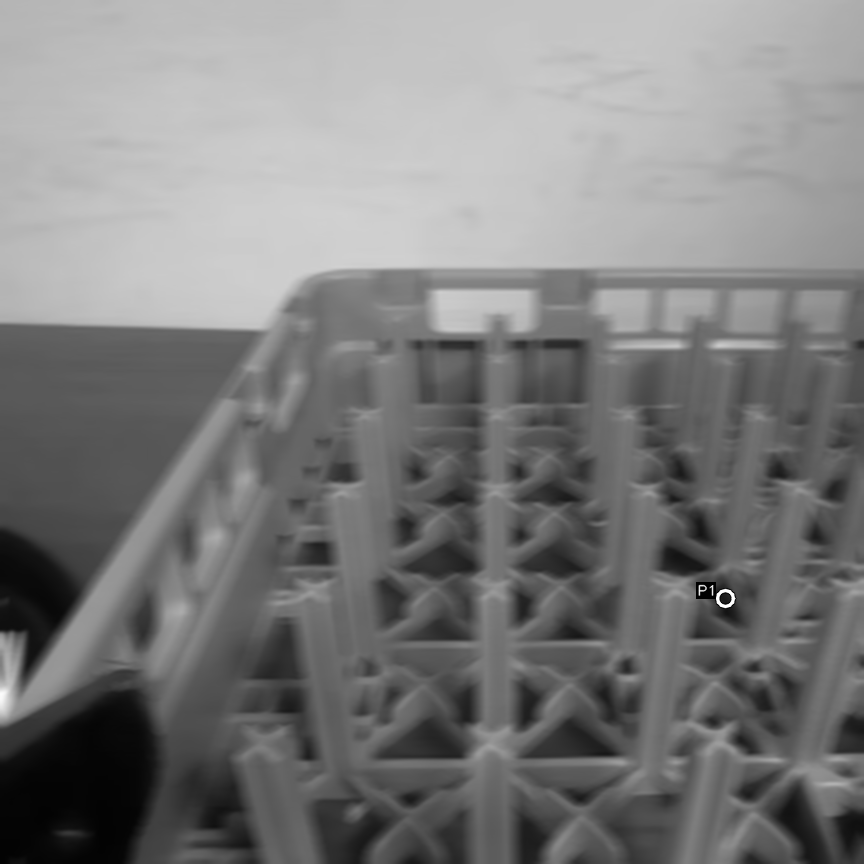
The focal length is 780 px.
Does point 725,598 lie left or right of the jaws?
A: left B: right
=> B
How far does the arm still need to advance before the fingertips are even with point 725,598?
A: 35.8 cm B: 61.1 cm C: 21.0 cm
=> C
